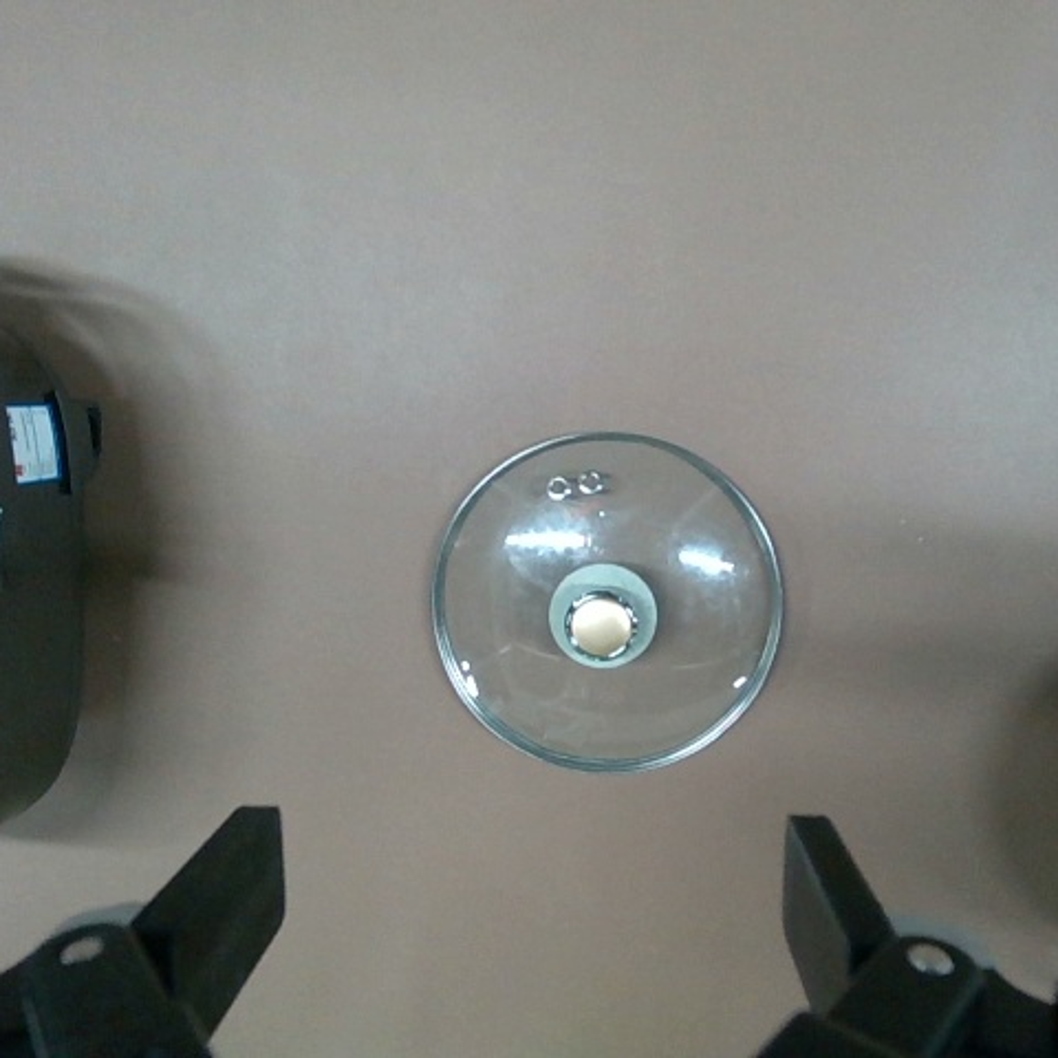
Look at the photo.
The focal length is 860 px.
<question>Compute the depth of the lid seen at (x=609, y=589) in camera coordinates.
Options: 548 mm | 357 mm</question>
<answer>548 mm</answer>
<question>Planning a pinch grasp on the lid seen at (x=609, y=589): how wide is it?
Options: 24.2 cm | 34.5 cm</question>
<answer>24.2 cm</answer>
